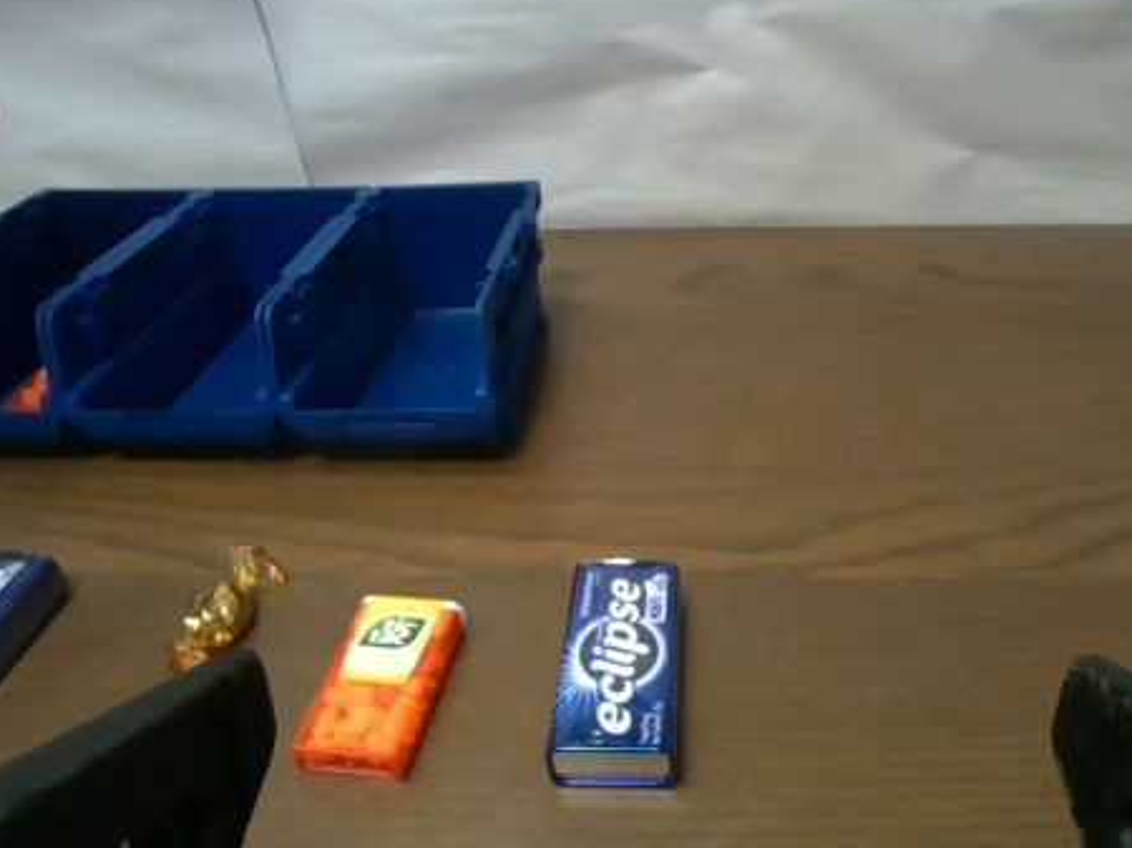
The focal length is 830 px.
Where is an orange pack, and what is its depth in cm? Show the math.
Location: (366, 720)
Edges: (343, 773), (419, 600)
Size in pixels = √((419 − 343)² + (773 − 600)²) = 189 px
Physical size ≈ 6.2 cm
Depth = focal length × physical size / size in pixels = 830 × 6.2 / 189 = 27.2 cm
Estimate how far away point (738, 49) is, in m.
0.534
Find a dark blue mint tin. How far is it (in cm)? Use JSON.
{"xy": [612, 736], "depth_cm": 24.9}
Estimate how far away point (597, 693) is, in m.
0.259
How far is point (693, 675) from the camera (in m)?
0.292
